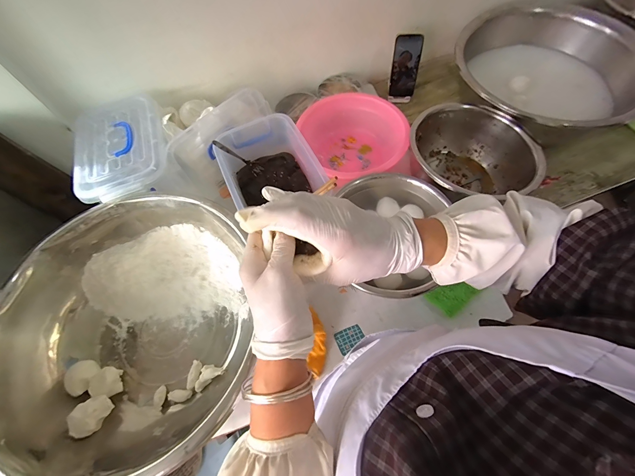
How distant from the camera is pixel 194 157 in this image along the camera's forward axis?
2.226 ft

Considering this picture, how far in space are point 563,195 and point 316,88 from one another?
0.720 meters

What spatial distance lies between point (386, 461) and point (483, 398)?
0.257 ft

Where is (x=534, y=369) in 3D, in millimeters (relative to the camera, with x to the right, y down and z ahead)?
(142, 86, 187)

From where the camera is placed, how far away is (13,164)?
2.206 feet

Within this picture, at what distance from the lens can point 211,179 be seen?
0.739 metres

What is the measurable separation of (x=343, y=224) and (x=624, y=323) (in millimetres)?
203

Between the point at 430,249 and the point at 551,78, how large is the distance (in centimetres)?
88.0

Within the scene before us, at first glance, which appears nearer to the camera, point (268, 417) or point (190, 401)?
point (268, 417)

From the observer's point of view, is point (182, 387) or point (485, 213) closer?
point (485, 213)

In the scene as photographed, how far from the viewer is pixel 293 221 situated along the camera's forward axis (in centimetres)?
23.0

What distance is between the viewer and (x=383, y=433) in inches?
7.68

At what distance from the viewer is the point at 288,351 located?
8.85 inches

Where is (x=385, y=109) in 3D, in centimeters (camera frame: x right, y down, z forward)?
(17.3, -32.8, 73.0)

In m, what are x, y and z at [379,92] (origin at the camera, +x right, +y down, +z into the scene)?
(0.198, -0.470, 0.920)

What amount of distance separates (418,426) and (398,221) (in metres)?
0.167

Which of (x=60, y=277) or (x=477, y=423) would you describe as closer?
(x=477, y=423)

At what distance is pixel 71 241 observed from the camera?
57.7 centimetres

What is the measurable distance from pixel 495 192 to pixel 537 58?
0.455 meters

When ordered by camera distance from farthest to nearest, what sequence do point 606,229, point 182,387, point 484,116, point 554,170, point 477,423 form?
point 554,170
point 484,116
point 182,387
point 606,229
point 477,423

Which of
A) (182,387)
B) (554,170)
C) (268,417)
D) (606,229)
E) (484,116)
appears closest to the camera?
(268,417)

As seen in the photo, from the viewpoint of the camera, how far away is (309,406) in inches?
10.03

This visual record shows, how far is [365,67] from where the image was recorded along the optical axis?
881 mm
